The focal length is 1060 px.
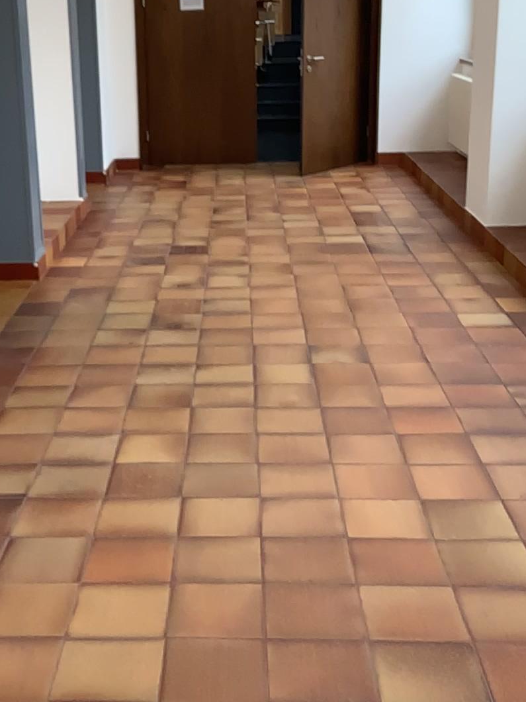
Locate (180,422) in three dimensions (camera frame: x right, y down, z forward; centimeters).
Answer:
(-30, 26, 390)

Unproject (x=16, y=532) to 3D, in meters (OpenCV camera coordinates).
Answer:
(-0.72, 0.53, 3.13)

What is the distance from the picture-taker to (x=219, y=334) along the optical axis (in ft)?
15.9

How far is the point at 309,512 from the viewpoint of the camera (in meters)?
3.25

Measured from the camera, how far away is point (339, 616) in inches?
108

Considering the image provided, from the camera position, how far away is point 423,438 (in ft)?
12.3

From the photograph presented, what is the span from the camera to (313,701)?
2.42m

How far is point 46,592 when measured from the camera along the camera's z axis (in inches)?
111

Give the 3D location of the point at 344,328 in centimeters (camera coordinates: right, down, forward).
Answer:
(37, -10, 487)

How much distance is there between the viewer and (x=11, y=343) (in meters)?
4.72

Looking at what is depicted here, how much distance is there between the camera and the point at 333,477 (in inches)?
137

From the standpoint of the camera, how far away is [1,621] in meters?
2.69
